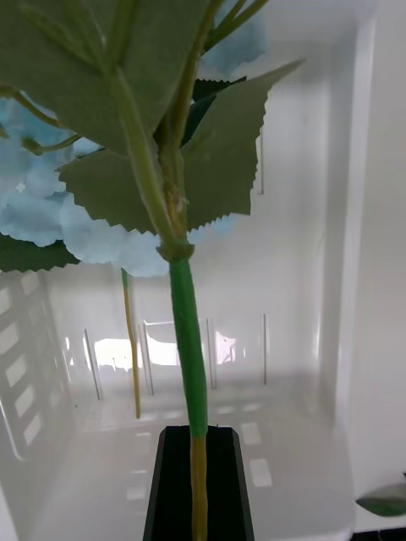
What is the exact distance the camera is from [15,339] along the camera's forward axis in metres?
0.237

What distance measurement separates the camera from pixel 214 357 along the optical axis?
0.315 meters

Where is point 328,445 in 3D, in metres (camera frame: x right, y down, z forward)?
(0.110, 0.152, 0.285)

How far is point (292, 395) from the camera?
332mm

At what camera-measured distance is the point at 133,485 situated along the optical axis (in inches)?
10.50

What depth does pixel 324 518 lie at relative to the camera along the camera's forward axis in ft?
0.764

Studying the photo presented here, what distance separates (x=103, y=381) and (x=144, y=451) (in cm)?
7.4

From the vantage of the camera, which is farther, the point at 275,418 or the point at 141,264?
the point at 275,418

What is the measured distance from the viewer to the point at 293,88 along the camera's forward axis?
25.1 cm

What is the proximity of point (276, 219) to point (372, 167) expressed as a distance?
0.295 ft

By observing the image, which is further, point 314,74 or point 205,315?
point 205,315

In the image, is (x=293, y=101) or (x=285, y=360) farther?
(x=285, y=360)

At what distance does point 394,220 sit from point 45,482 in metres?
0.361

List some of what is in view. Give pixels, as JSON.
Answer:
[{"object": "blue flower", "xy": [51, 212]}]

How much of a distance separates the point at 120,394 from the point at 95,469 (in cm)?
6.5

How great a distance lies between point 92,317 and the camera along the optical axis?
0.297 meters

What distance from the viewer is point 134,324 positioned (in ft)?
0.986

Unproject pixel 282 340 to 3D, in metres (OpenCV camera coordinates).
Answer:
(0.077, 0.066, 0.314)
